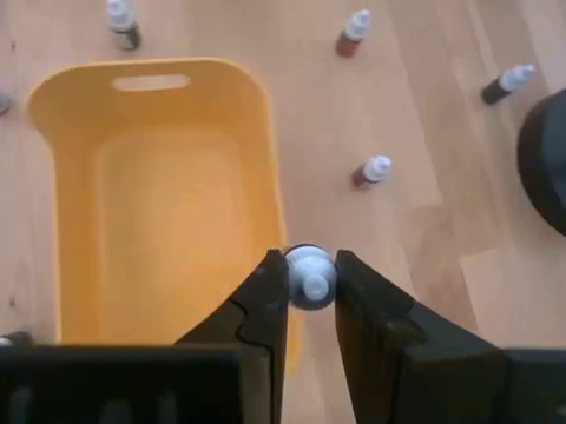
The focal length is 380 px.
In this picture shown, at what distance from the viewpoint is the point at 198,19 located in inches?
12.76

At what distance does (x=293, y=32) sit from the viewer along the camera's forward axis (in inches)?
13.26

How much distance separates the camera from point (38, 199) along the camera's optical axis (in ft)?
0.907

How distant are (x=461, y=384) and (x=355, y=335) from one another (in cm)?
3.9

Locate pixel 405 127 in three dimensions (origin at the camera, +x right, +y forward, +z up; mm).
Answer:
(107, 333, 74)

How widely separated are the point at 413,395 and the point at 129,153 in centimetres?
28.1

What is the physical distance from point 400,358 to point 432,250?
270 mm

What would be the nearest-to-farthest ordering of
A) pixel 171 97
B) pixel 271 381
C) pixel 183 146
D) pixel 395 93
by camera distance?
pixel 271 381 < pixel 171 97 < pixel 183 146 < pixel 395 93

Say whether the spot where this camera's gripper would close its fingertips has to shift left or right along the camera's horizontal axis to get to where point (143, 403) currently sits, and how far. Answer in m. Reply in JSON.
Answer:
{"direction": "left", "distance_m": 0.023}

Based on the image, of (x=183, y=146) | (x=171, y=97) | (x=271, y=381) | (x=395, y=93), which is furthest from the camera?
(x=395, y=93)

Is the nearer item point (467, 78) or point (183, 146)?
point (183, 146)

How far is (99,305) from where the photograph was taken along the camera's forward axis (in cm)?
26.0

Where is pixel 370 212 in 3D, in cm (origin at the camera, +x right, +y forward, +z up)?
(7.2, 31.4, 0.0)

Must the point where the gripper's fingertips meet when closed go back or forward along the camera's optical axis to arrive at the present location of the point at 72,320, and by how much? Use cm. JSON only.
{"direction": "forward", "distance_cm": 11.8}

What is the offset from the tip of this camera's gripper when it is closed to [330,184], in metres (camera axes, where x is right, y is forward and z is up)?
(0.030, 0.205, 0.041)

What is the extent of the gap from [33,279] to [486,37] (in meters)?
0.448

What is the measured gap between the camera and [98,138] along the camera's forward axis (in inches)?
11.06

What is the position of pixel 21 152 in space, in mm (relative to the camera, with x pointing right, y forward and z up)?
(-198, 282, 45)

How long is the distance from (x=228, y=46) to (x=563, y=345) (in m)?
0.381

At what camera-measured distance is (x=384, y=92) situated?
33.9cm

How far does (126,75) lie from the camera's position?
0.237 m

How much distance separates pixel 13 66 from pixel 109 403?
0.349 meters

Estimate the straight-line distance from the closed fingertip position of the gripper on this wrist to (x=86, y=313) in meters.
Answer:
0.198

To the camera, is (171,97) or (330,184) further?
(330,184)

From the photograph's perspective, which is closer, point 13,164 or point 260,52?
point 13,164

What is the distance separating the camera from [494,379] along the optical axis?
0.043 m

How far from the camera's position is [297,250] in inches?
4.21
